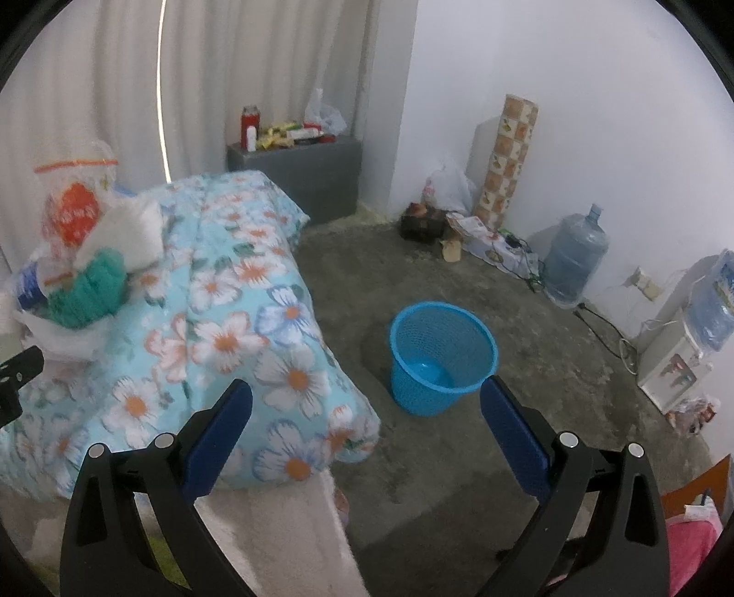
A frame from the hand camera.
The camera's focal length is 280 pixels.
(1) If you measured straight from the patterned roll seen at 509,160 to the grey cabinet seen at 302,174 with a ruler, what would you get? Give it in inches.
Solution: 38in
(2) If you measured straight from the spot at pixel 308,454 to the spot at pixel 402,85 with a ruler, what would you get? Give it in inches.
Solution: 54in
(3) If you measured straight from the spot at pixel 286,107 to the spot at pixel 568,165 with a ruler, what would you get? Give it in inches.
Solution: 56in
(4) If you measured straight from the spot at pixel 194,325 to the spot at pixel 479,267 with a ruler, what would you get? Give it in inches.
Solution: 48in
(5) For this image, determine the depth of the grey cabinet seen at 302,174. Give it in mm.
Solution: 1093mm
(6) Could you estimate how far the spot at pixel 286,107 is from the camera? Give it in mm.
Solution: 1129mm
